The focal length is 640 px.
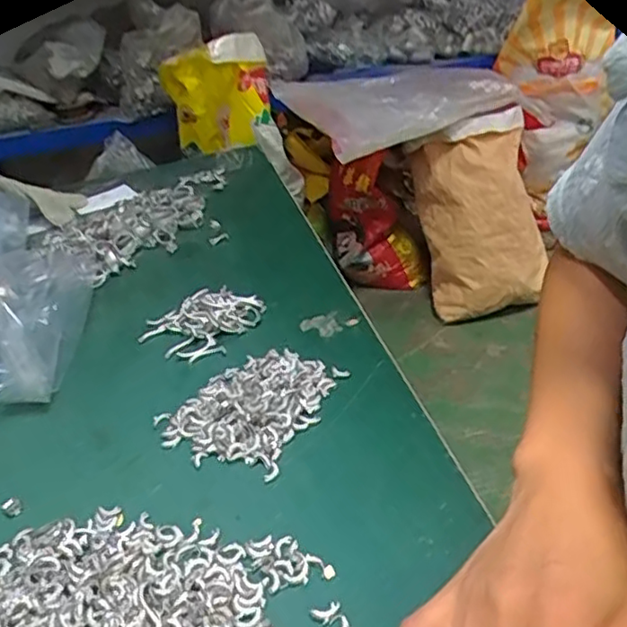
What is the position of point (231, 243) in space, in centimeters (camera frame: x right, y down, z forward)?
(-8.3, -7.1, 65.2)

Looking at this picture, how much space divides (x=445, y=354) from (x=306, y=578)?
1.381 meters

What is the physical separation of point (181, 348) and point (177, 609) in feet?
0.760

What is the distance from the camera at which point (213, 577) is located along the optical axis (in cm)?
32.6

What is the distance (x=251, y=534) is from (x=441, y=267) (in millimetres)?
1422

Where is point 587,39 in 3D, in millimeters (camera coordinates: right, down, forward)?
(749, -749, 1759)

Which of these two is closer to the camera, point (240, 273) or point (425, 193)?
point (240, 273)

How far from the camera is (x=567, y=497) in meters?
0.283

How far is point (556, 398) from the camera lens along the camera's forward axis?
1.121 ft

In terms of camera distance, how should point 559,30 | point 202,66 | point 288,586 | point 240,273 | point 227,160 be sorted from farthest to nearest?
point 559,30
point 202,66
point 227,160
point 240,273
point 288,586

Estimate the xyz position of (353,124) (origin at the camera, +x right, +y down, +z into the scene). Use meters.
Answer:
(0.095, -0.449, 1.527)

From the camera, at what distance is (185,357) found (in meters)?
0.497

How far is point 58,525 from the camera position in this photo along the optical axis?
366 millimetres

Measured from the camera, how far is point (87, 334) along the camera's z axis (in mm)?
533

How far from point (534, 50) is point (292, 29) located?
26.57 inches

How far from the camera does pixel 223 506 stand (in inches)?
14.58

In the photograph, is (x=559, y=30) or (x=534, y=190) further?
(x=534, y=190)

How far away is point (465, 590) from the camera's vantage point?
267 mm

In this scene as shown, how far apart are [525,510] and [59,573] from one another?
9.45 inches

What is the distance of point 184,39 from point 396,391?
4.710 ft

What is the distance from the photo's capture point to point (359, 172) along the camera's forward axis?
169.0cm

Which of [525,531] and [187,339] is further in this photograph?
[187,339]

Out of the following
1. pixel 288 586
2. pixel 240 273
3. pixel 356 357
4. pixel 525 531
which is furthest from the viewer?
pixel 240 273
